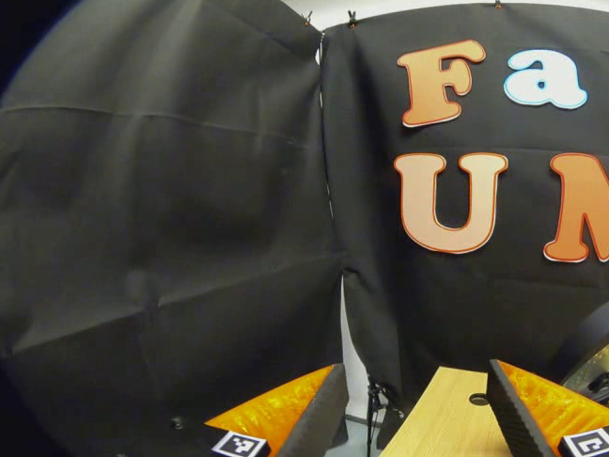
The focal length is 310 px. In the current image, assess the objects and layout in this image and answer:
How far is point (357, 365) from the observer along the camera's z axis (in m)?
1.043

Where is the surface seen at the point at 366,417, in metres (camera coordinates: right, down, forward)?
(0.191, 0.940, 1.064)

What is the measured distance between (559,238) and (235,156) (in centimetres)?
83.0

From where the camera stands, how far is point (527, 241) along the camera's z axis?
592 mm

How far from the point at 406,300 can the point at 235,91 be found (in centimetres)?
89.1

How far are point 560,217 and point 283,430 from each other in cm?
76.2

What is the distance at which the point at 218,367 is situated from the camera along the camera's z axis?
0.589m

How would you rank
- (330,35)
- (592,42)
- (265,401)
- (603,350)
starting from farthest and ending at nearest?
(330,35), (592,42), (603,350), (265,401)

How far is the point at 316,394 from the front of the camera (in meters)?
0.117

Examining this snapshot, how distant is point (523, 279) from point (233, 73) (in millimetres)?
990

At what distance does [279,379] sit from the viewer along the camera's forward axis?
2.364ft

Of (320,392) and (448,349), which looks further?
(448,349)

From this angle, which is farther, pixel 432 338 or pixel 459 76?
pixel 432 338

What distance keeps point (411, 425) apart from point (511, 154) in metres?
0.787

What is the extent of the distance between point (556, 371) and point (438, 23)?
1.103 m

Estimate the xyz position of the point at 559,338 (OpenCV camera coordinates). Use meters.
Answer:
(0.646, 0.343, 0.528)

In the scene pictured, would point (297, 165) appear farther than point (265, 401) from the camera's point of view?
Yes

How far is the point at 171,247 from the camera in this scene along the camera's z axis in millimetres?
566

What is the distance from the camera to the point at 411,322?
940 mm

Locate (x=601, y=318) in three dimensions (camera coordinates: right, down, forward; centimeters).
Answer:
(27.0, 10.0, 16.5)

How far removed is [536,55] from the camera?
0.516 m

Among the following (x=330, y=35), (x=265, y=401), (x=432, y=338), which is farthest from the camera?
(x=330, y=35)

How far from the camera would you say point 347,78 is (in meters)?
0.957
